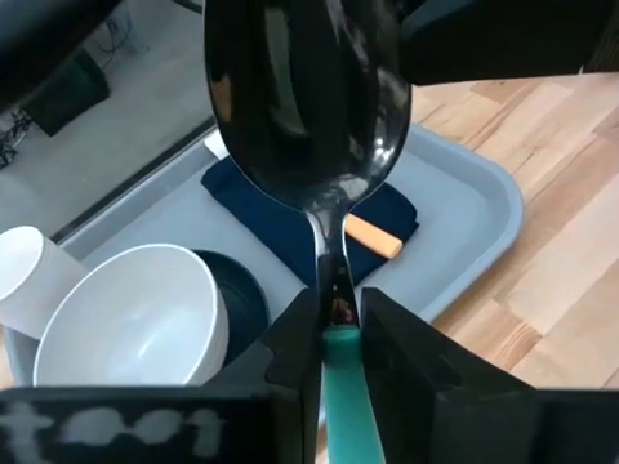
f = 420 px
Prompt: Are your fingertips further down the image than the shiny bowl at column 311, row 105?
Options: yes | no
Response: yes

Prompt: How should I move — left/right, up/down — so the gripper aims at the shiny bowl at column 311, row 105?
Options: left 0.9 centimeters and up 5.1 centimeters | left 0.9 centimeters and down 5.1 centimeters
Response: left 0.9 centimeters and up 5.1 centimeters

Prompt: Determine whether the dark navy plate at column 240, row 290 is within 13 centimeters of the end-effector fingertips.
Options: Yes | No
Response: No

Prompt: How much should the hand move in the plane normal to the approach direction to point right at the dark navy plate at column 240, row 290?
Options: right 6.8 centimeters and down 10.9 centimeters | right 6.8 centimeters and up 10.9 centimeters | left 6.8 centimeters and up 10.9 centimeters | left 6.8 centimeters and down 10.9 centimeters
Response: left 6.8 centimeters and down 10.9 centimeters

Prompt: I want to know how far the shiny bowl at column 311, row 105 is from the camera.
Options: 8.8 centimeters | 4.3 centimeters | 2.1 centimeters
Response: 8.8 centimeters

